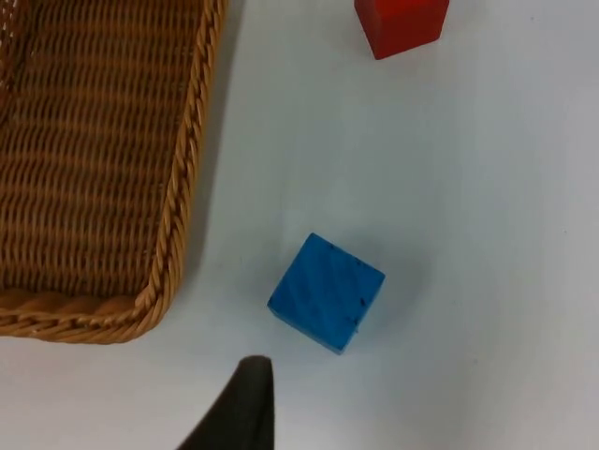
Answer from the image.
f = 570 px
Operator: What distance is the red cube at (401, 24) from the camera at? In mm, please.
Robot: 376 mm.
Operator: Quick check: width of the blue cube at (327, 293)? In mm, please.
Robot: 50 mm.
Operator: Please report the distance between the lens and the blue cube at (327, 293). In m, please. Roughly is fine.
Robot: 0.32 m.
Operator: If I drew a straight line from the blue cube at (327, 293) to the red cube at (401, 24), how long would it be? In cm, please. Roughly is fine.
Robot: 19 cm.
